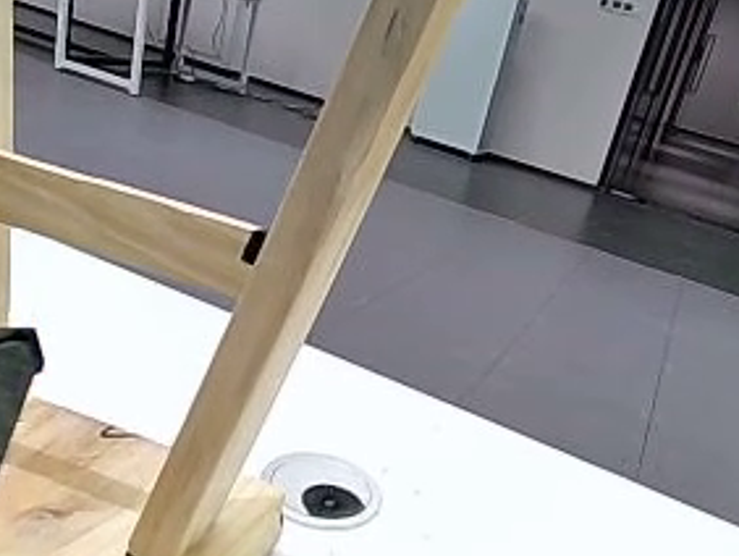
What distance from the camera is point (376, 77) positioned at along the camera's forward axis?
0.775 ft

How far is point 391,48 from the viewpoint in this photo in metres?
0.233

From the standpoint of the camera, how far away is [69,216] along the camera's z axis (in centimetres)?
27.8

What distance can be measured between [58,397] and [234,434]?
16.8 cm

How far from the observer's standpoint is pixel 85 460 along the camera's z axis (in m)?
0.324

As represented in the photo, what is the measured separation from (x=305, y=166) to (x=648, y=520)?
0.920ft

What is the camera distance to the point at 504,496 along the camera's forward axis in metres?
0.400

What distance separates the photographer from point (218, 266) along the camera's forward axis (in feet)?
0.898

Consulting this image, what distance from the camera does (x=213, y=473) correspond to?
0.893 ft

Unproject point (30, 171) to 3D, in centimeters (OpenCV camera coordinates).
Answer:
(-11.3, -3.5, 27.7)

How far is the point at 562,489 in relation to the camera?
1.368ft

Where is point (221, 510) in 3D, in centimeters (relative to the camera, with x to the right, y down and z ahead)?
(-5.5, 8.8, 30.2)

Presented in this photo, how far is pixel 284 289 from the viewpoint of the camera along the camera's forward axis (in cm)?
26.0

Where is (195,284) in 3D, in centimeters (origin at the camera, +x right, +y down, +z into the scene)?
(-5.9, 0.2, 27.6)

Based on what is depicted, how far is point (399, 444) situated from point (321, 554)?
103mm

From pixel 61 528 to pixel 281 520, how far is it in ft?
0.291
